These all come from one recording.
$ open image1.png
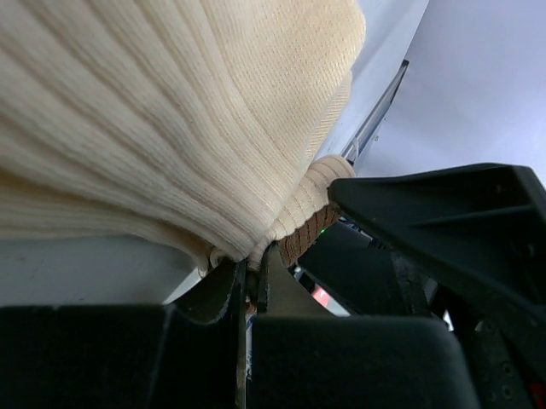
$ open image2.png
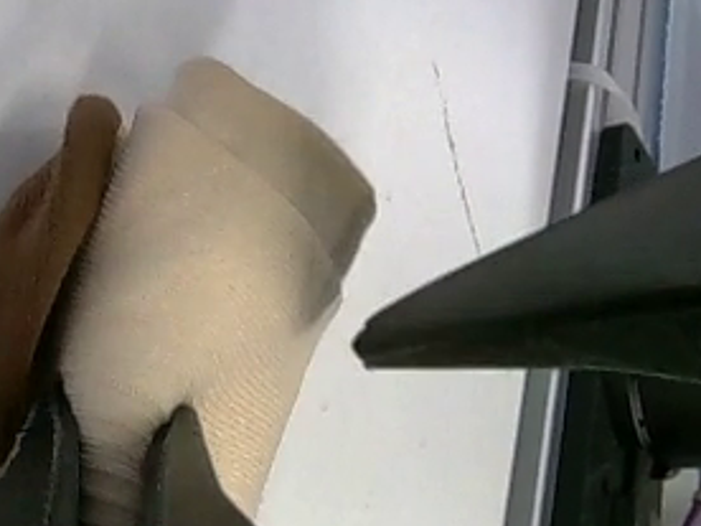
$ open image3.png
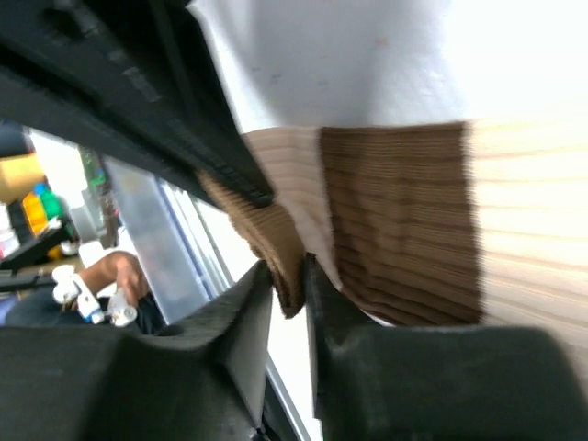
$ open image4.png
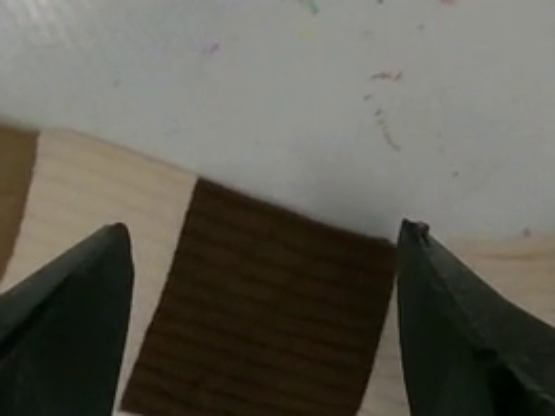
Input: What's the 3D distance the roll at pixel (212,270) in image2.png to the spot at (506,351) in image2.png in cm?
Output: 4.2 centimeters.
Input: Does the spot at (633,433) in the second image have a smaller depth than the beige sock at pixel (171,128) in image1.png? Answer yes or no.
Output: No.
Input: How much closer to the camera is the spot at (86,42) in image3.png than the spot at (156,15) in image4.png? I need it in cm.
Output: 14.2 centimeters.
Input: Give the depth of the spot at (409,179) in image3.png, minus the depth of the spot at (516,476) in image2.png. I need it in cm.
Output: -21.2 centimeters.
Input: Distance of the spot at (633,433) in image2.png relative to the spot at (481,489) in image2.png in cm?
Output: 8.1 centimeters.
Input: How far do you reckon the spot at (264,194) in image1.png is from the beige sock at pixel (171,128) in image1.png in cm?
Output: 5.0 centimeters.
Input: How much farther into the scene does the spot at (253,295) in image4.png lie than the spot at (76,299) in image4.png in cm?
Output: 13.4 centimeters.
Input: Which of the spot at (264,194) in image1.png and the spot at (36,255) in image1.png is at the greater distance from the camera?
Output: The spot at (264,194) in image1.png.
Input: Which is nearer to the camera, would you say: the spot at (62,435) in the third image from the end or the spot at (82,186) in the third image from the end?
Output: The spot at (62,435) in the third image from the end.
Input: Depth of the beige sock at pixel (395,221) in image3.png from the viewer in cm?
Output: 12.2 centimeters.
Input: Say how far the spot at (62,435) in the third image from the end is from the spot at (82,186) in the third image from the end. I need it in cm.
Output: 4.1 centimeters.
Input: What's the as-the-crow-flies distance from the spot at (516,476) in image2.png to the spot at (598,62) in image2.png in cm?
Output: 18.7 centimeters.
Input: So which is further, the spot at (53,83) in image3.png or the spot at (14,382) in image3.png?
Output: The spot at (53,83) in image3.png.
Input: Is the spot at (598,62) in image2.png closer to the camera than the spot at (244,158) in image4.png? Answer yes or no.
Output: No.
